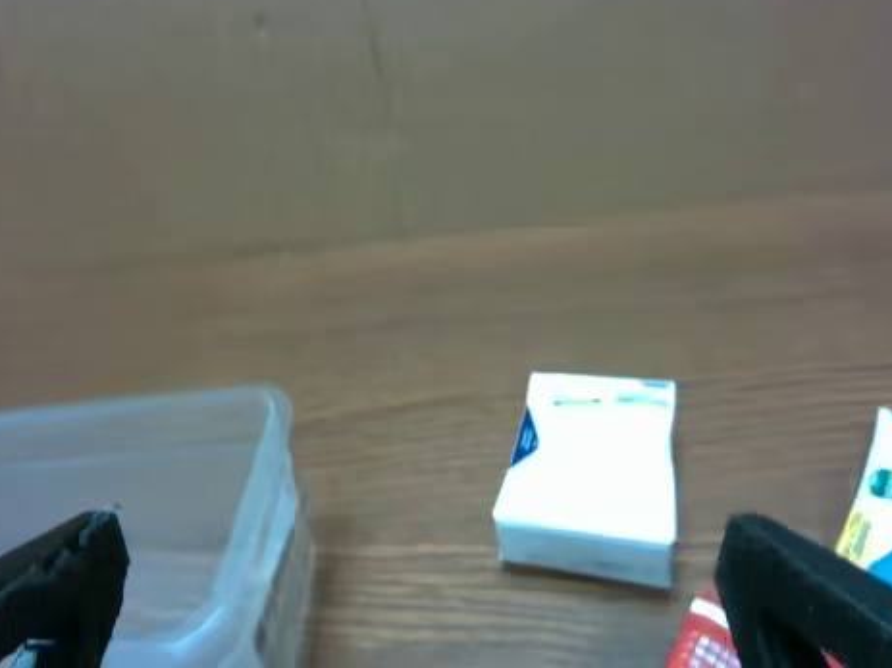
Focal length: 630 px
Prompt: The white box at (586, 493) never gets reached by a sideways scan starting at the image centre if the scan goes which way, left or right?
(a) left
(b) right
Response: a

Prompt: If one sentence says the white box at (586, 493) is not left of centre and another says the white box at (586, 493) is not right of centre, which sentence is wrong, the second or the first?
(a) the second
(b) the first
Response: a

